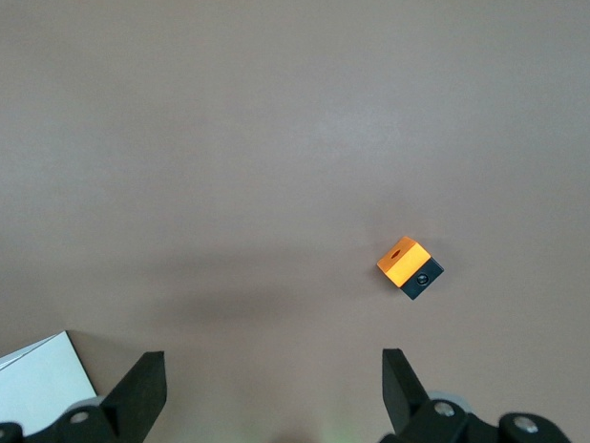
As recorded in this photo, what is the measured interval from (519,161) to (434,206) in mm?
165

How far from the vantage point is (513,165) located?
2.089ft

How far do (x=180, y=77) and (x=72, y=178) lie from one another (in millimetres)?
264

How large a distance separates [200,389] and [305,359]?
0.209 metres

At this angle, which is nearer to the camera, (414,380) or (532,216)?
(414,380)

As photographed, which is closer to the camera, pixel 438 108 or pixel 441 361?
pixel 438 108

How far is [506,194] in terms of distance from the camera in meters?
0.643

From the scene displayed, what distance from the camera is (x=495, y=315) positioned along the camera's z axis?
2.193ft

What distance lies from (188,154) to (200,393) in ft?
1.464

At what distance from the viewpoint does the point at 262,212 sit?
2.152 feet

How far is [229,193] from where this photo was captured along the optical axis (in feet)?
2.144

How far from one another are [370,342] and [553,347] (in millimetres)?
338

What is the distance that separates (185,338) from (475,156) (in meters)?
0.615

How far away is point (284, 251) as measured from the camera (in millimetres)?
663

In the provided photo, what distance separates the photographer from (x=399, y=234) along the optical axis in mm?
655

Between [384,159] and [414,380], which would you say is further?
[384,159]

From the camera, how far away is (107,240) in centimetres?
66.7

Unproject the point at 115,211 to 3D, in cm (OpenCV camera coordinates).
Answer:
(-32.0, -1.8, 66.1)

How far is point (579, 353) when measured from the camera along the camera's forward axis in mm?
673

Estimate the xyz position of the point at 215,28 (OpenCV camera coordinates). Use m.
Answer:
(-0.135, -0.327, 0.622)

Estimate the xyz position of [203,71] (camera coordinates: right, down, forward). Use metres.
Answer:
(-0.156, -0.257, 0.631)
